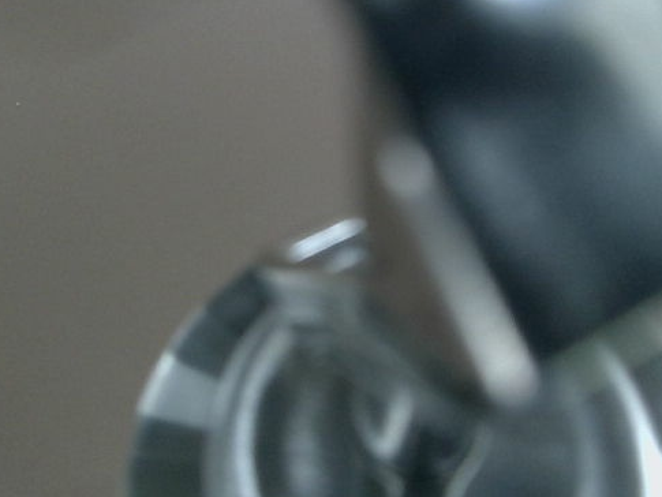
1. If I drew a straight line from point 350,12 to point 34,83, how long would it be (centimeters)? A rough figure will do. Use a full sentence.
The vector from point 350,12 to point 34,83 has a length of 16 centimeters.
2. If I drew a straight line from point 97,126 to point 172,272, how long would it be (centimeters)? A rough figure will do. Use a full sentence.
The vector from point 97,126 to point 172,272 has a length of 8 centimeters.
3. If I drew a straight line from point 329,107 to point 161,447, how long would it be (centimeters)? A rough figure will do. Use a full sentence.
The vector from point 329,107 to point 161,447 has a length of 16 centimeters.
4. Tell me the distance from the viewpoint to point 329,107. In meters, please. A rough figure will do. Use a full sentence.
Along the camera's viewing axis, point 329,107 is 0.29 meters out.
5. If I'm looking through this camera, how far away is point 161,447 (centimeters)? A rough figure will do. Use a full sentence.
Point 161,447 has a depth from the camera of 22 centimeters.
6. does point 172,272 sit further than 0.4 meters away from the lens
no
